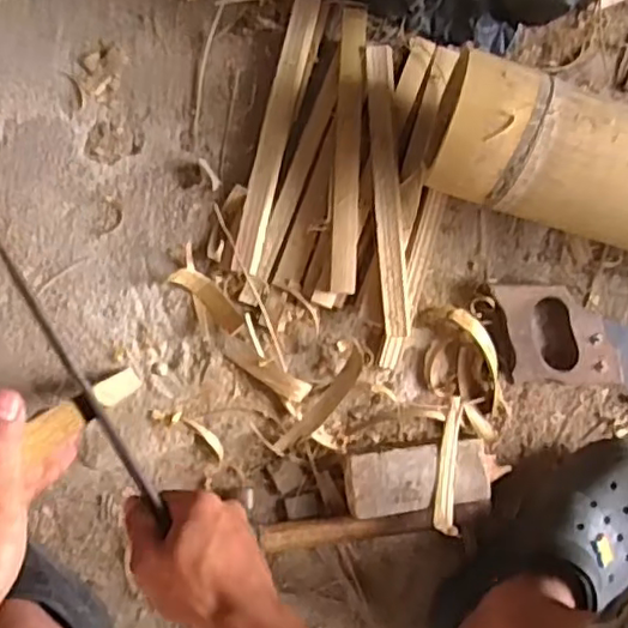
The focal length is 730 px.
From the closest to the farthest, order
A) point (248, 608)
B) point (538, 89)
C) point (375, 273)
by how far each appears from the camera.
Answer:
point (248, 608) < point (538, 89) < point (375, 273)

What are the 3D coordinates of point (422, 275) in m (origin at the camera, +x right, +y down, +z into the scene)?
(0.103, -0.037, 0.685)

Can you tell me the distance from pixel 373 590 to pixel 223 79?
507 mm

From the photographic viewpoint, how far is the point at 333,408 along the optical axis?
665 mm

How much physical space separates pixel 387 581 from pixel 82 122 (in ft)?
1.71

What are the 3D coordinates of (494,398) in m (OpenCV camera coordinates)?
(0.174, 0.081, 0.695)

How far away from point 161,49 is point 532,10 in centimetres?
34.7

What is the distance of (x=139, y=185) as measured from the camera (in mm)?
683

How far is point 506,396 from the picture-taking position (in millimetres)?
712

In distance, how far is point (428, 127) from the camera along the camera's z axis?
67.7cm

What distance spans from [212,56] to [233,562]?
0.47 metres

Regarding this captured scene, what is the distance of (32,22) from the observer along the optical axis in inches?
27.18

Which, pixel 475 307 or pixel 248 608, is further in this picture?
pixel 475 307

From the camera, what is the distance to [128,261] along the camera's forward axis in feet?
2.21

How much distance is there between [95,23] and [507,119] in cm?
40.3

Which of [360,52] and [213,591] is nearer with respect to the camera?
[213,591]

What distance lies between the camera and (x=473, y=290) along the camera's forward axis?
68.6 cm

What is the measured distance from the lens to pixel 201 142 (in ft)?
2.27

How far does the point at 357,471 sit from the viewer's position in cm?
66.0

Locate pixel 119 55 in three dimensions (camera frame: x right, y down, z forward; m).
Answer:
(-0.185, -0.245, 0.692)

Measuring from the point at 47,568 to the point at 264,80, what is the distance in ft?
1.57

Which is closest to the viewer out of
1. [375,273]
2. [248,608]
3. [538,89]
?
[248,608]

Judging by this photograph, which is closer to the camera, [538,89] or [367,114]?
[538,89]
